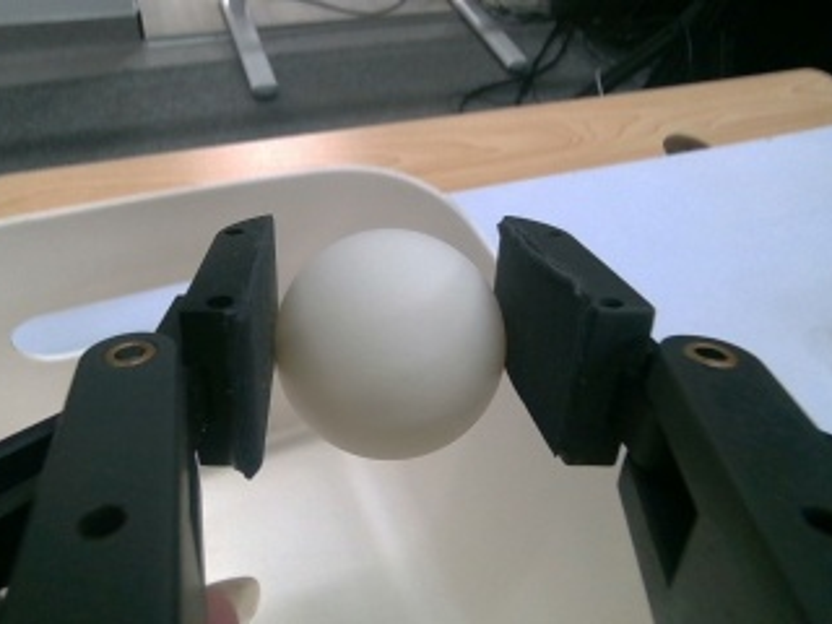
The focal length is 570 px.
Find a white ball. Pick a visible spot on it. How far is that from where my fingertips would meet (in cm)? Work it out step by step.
Where the fingertips would meet: pixel (375, 287), depth ≈ 10.8 cm
White ball: pixel (391, 323), depth ≈ 10.1 cm
Ahead = object depth - fingertip depth = 10.1 - 10.8 = -0.7 cm
Right of the fingertips ≈ 0.3 cm
Down from the fingertips ≈ 0.7 cm
Distance = √(ahead² + right² + down²) = √((-0.7)² + 0.3² + 0.7²) = 1.0 cm
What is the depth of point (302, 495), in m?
0.254
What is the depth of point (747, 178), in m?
0.435
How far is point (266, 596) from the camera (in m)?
0.230
